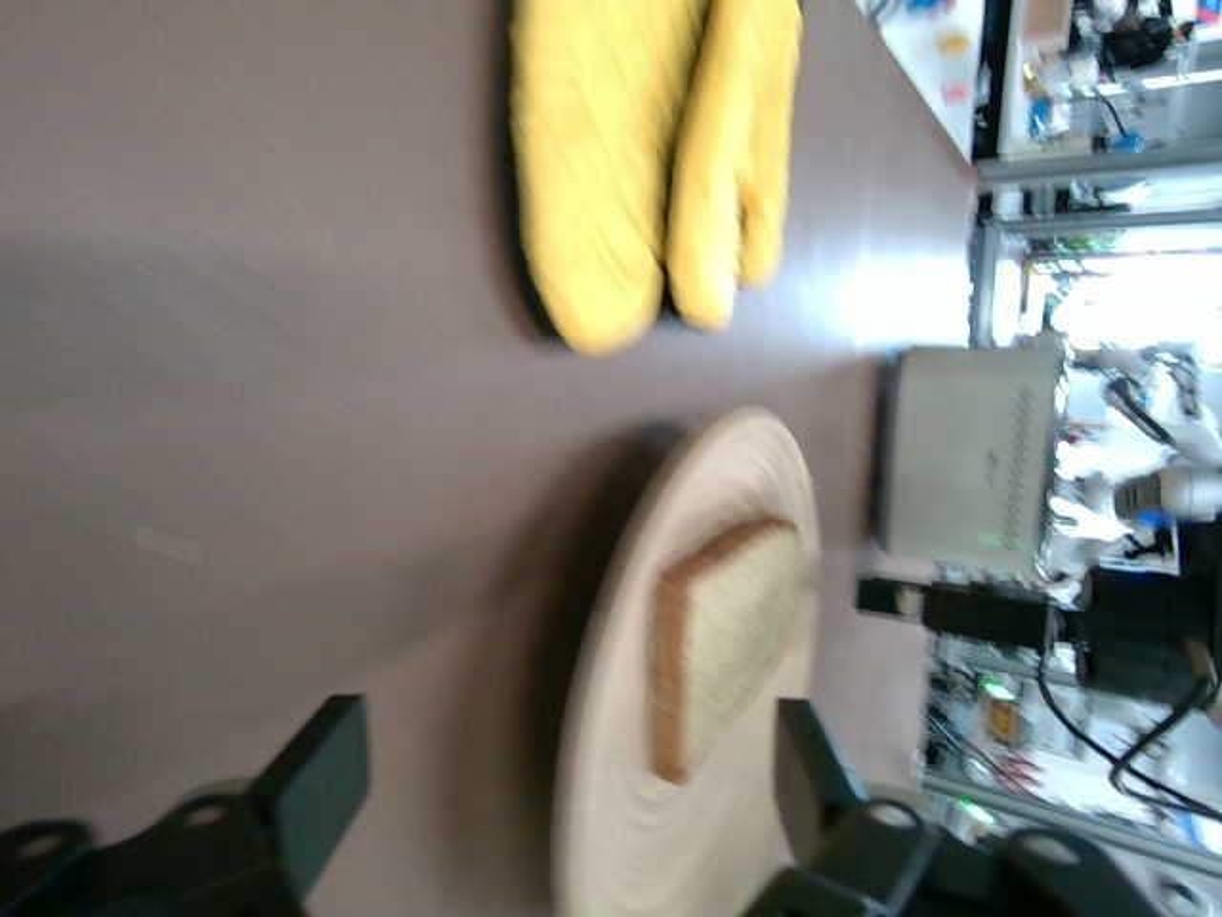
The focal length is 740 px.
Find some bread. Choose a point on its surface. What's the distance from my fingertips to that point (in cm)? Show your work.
Where the fingertips would meet: at (570, 746), depth ≈ 16.4 cm
Bread: at (728, 597), depth ≈ 38.0 cm
Forward = object depth - fingertip depth = 38.0 - 16.4 = 21.6 cm
Right of the fingertips ≈ 6.7 cm
Down from the fingertips ≈ 0.5 cm
Total distance = √(forward² + right² + down²) = √(21.6² + 6.7² + 0.5²) = 22.6 cm
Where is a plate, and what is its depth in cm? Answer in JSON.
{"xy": [642, 845], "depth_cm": 37.2}
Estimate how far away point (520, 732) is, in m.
0.302
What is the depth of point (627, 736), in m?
0.332
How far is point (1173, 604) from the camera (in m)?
0.424
